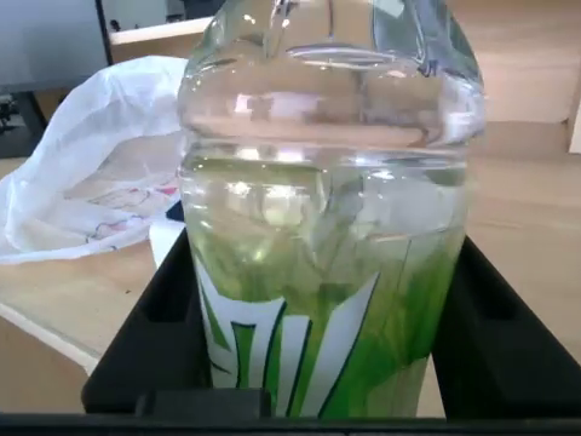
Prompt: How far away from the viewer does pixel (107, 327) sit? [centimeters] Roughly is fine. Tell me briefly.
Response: 29 centimeters or so.

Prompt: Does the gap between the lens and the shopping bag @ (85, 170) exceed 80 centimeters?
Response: No.

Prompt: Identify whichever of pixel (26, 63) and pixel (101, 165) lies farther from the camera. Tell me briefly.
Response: Pixel (26, 63) is further.

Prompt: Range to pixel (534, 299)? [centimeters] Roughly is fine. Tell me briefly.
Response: I'd say 24 centimeters.

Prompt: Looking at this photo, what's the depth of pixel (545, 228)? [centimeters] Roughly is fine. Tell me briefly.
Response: Maybe 30 centimeters.

